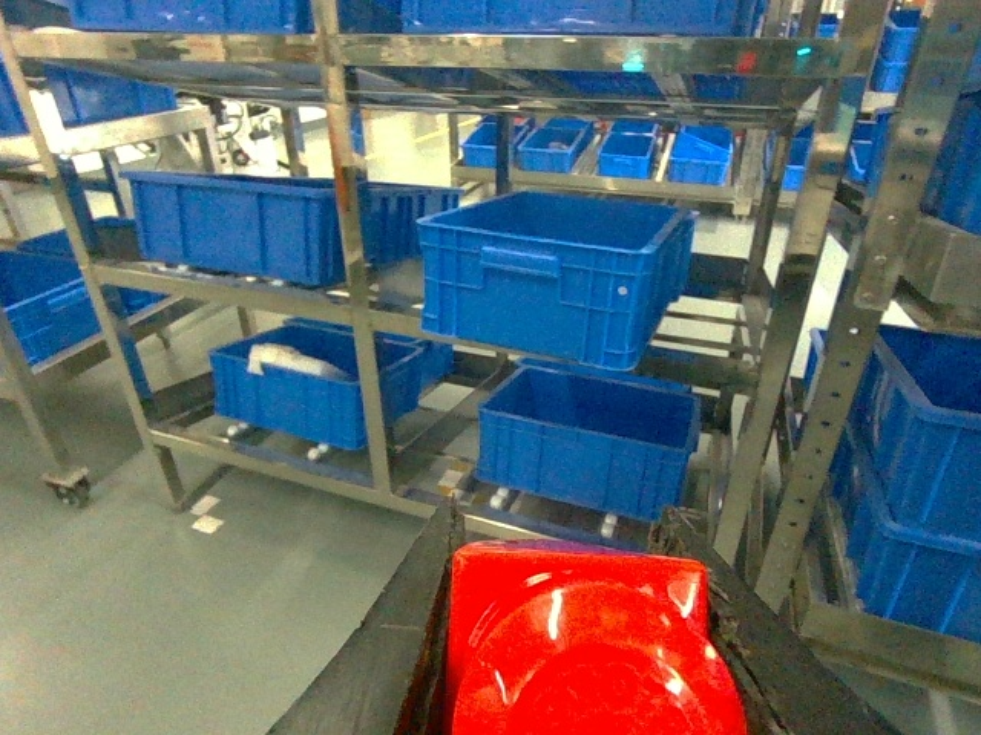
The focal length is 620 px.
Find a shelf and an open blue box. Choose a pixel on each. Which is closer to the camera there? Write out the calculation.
Shelf: pixel (354, 230), depth ≈ 96.5 cm
Open blue box: pixel (590, 437), depth ≈ 116.2 cm
Depths: 96.5 < 116.2
Closer to the camera: shelf
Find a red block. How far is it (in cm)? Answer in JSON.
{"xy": [581, 645], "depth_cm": 6.5}
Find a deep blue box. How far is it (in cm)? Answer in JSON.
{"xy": [552, 274], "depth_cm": 77.3}
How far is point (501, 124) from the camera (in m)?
1.54
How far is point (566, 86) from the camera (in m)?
0.94
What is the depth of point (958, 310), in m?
0.67
